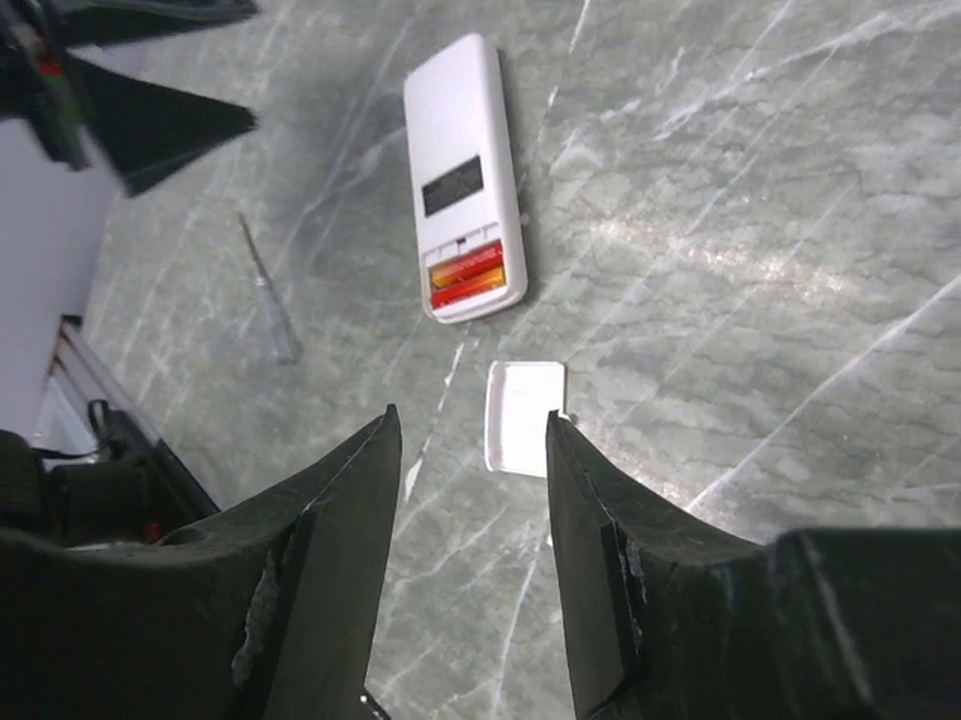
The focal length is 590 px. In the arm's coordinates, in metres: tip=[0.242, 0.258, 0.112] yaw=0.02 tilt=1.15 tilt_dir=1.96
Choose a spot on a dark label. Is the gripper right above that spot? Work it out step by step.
Dark label: pixel (458, 183)
Where the gripper would land: (647, 432)
Error right in the picture ≈ -0.077 m
Error up in the picture ≈ 0.115 m
Picture right, in the arm's axes = (cos(yaw), sin(yaw)) = (cos(0.02), sin(0.02)) = (1.000, 0.020)
Picture up, in the arm's axes = (-sin(yaw), cos(yaw)) = (-0.020, 1.000)
Move = error right × picture right + error up × picture up = -0.077 × (1.000, 0.020) + 0.115 × (-0.020, 1.000) = (-0.079, 0.113) m
Target = tip + move = (0.242, 0.258) + (-0.079, 0.113) = (0.163, 0.371) m
Distance to move = √((-0.079)² + 0.113²) = 0.138 m
Lined up (within 0.02 m)? 0.138 ≥ 0.02, so no
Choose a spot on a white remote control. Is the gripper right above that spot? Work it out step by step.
White remote control: pixel (458, 143)
Where the gripper would land: (647, 432)
Error right in the picture ≈ -0.076 m
Error up in the picture ≈ 0.135 m
Picture right, in the arm's axes = (cos(yaw), sin(yaw)) = (cos(0.02), sin(0.02)) = (1.000, 0.020)
Picture up, in the arm's axes = (-sin(yaw), cos(yaw)) = (-0.020, 1.000)
Move = error right × picture right + error up × picture up = -0.076 × (1.000, 0.020) + 0.135 × (-0.020, 1.000) = (-0.079, 0.133) m
Target = tip + move = (0.242, 0.258) + (-0.079, 0.133) = (0.163, 0.391) m
Distance to move = √((-0.079)² + 0.133²) = 0.155 m
Lined up (within 0.02 m)? 0.155 ≥ 0.02, so no
